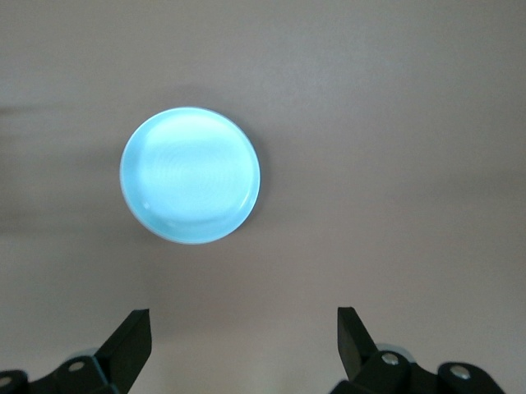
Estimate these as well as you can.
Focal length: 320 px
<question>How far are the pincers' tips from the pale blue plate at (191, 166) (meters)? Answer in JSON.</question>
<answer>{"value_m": 0.306}</answer>
